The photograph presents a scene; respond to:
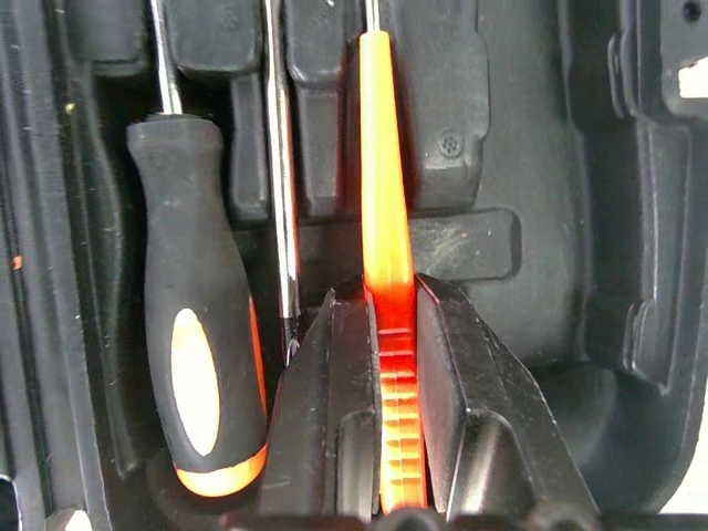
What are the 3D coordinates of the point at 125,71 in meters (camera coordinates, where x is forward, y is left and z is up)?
(0.084, 0.045, 0.038)

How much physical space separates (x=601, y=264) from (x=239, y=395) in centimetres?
9.2

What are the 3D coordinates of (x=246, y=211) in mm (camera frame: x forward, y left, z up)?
(91, 23, 11)

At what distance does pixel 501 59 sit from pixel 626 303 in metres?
0.067

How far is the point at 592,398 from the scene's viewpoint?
11.3 centimetres

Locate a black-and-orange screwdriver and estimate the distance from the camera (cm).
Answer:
[198, 354], 8.4 cm

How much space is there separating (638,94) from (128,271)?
0.114 m

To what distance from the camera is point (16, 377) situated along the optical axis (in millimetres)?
78

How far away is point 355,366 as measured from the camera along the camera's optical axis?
64mm

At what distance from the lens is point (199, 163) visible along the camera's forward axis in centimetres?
8.5

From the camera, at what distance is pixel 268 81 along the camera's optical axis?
0.289ft

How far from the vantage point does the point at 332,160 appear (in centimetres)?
9.2

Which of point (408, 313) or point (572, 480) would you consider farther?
point (408, 313)

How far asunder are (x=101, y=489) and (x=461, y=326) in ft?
0.241

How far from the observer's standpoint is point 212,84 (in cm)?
8.8

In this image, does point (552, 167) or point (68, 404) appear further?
point (552, 167)

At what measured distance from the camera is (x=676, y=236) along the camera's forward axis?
0.097 meters

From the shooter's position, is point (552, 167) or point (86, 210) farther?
point (552, 167)
